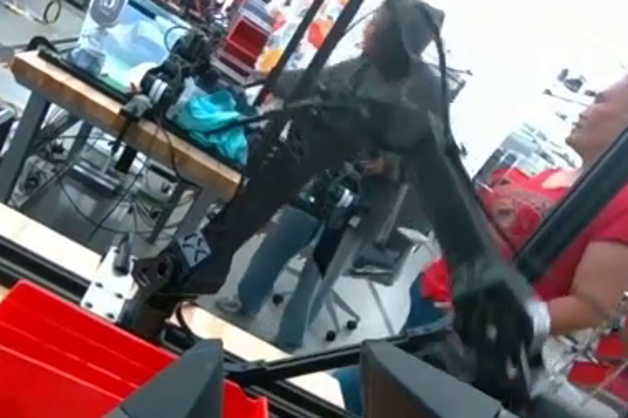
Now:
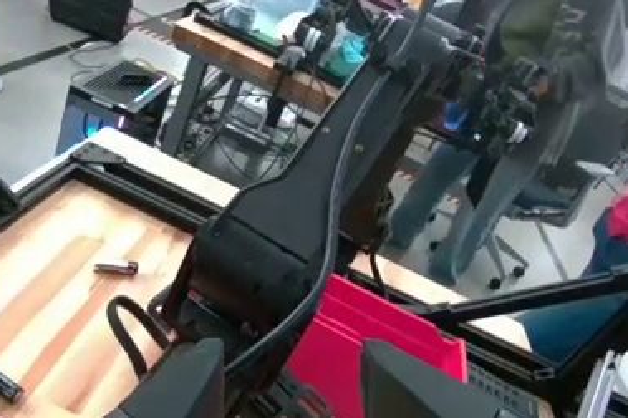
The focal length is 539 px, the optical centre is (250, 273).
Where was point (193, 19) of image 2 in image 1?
[37, 54]
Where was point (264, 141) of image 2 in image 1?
[112, 186]
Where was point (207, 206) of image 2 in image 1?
[17, 251]
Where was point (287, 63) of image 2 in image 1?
[133, 111]
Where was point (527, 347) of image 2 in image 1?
[341, 404]
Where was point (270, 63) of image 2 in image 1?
[116, 109]
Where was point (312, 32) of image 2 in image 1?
[158, 83]
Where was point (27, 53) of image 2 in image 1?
out of view
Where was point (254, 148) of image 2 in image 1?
[102, 192]
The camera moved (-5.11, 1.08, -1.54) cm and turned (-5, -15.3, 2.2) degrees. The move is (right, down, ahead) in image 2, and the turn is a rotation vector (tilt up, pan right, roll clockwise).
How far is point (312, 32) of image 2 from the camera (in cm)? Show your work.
Same point in image 1: (158, 83)
Lens distortion: small
Corrected for the turn = (158, 83) rotated by (5, 15.3, -2.2) degrees = (294, 32)
Parallax in x = 294 − 312 = -18 px
Pixels from centre = 294 − 250 = 44 px
Depth = (focal length × move right − pixels from centre × move ahead) / parallax = (539 × (-5.11) − 44 × (-1.54)) / (-18) = (-2754.29 − (-67.76)) / (-18) = -2686.53 / (-18) = 149.3 cm
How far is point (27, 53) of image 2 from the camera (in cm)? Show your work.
Same point in image 1: out of view, so can't triangulate
Estimated depth ≈ 322.7 cm
